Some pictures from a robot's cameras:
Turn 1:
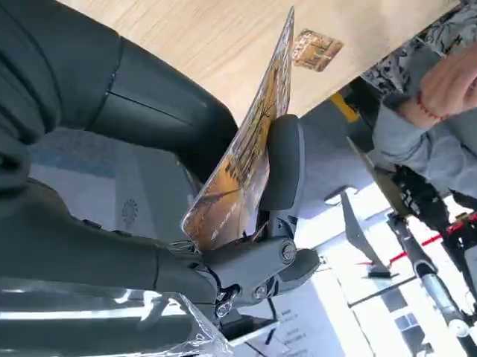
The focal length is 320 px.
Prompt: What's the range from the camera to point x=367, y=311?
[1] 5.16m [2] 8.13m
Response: 1

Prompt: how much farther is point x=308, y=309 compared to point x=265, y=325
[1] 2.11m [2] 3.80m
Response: 2

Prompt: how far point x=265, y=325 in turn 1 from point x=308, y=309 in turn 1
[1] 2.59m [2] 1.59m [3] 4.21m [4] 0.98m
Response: 3

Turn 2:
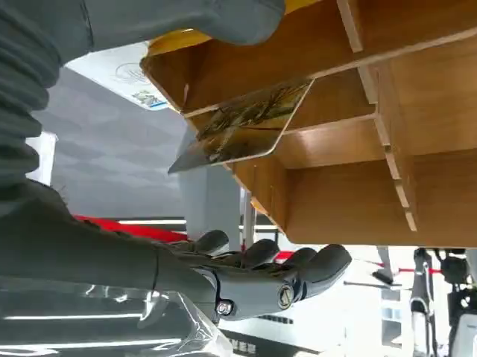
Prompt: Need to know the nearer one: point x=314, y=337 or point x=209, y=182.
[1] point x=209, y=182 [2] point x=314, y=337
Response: 1

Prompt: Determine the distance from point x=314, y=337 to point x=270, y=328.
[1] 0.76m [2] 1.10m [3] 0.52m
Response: 1

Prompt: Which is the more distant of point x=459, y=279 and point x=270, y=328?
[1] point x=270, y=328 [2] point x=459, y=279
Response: 1

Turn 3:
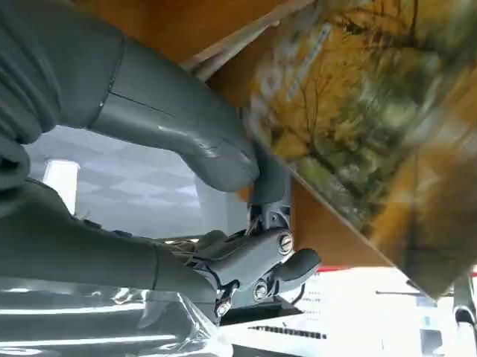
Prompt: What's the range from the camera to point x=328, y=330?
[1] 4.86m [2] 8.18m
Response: 1

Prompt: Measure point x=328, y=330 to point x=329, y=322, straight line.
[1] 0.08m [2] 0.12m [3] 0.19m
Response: 2

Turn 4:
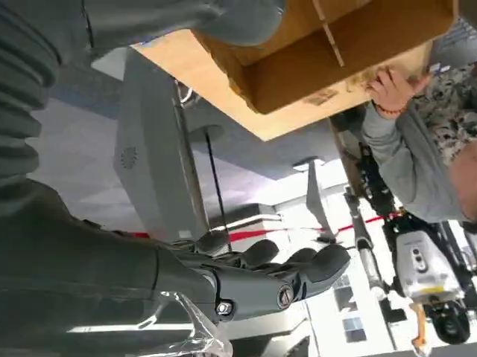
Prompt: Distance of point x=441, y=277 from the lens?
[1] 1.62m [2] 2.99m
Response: 1

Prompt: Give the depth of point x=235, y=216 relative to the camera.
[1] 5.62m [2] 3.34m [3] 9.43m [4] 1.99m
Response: 1

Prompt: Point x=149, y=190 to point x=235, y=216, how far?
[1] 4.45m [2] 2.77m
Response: 1

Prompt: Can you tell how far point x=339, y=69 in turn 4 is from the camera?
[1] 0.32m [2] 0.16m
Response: 1

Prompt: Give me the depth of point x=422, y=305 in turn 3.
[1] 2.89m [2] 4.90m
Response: 2

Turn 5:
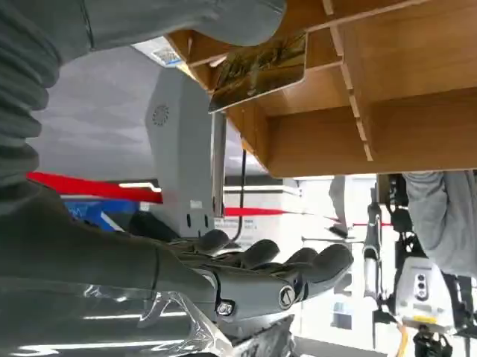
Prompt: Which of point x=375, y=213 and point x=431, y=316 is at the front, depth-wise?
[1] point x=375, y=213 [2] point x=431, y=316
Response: 2

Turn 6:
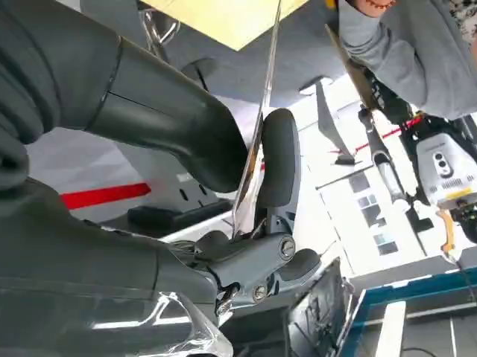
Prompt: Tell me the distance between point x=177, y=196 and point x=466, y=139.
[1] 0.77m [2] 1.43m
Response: 2

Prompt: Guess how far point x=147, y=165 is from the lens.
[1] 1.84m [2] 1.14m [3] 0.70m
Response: 2

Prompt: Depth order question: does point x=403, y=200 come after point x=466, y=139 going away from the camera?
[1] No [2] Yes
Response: 2

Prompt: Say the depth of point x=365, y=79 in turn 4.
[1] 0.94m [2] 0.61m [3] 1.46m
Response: 2

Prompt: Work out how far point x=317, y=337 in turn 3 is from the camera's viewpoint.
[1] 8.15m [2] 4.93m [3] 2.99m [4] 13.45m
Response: 2

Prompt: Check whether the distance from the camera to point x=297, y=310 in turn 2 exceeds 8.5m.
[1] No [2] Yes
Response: 1

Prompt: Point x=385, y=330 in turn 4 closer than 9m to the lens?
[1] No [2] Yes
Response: 2

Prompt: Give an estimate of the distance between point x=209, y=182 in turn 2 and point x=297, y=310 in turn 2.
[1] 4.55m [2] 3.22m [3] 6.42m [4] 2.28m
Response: 1

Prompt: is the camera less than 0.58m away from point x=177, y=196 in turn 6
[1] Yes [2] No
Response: 2

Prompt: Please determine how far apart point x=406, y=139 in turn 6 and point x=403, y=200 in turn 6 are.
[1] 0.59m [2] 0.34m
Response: 2

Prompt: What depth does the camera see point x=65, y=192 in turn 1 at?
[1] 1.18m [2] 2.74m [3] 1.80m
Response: 3

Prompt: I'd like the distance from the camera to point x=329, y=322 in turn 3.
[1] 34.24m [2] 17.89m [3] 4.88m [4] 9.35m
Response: 3

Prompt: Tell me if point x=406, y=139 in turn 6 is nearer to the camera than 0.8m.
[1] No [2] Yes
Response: 1

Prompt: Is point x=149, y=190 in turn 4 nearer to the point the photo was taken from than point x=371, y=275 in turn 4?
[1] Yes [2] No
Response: 1

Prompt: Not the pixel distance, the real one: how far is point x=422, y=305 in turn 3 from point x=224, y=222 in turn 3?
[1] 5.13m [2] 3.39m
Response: 1

